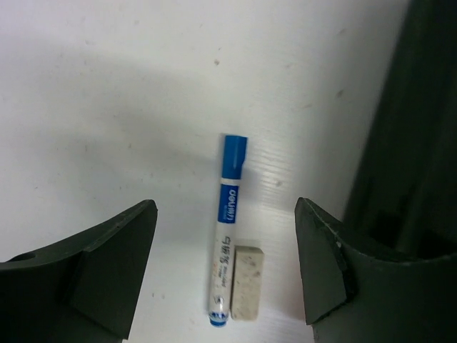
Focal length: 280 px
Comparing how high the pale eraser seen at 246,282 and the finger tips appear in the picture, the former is lower.
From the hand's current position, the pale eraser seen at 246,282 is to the right.
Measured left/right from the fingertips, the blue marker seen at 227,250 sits 0.4 centimetres to the right.
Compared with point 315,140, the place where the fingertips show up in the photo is lower.
